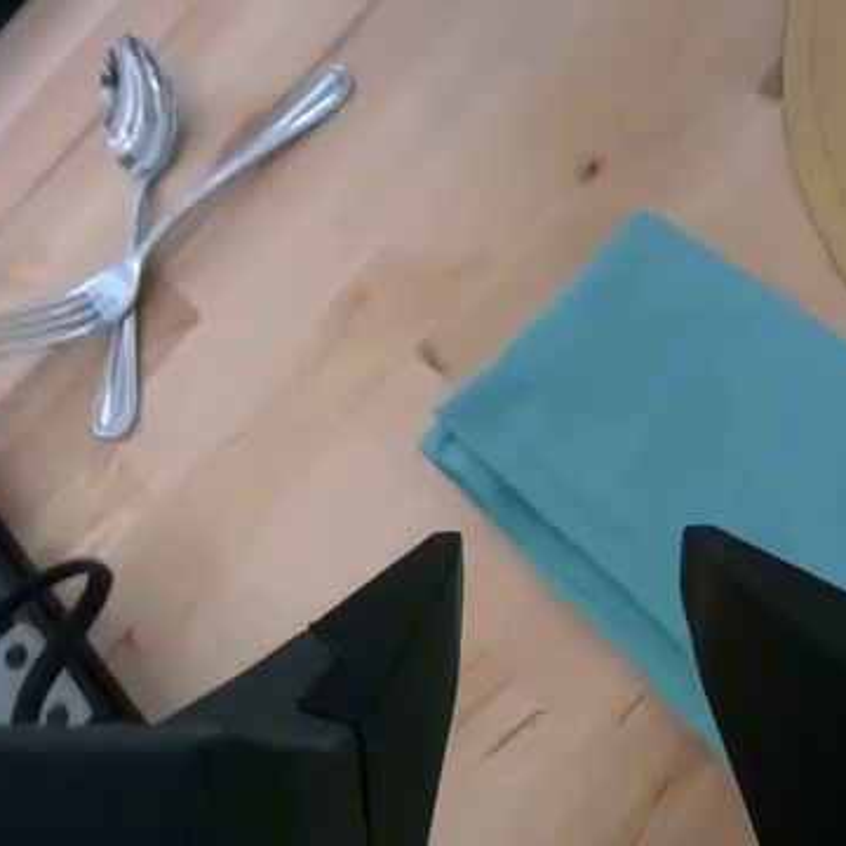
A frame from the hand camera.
Input: Is it true that the spoon located at (x=139, y=116) is anywhere but the left half of the image?
Output: No.
Input: The thin silver utensil located at (x=62, y=318) would end up on which side, left or right, if the picture were turned through 360°?
Output: Left.
